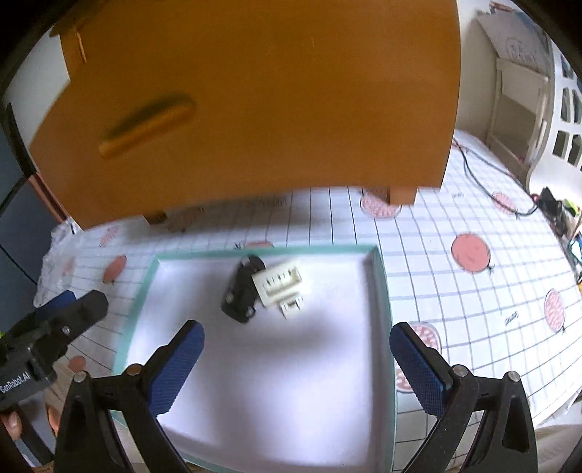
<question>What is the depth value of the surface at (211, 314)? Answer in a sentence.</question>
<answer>Along the camera's viewing axis, the surface at (211, 314) is 23.0 cm out.</answer>
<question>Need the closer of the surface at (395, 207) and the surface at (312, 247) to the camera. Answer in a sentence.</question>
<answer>The nearer to the camera, of the surface at (395, 207) and the surface at (312, 247), is the surface at (312, 247).</answer>
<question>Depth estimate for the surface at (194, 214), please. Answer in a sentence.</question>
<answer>From the viewpoint of this photo, the surface at (194, 214) is 35.5 cm away.</answer>
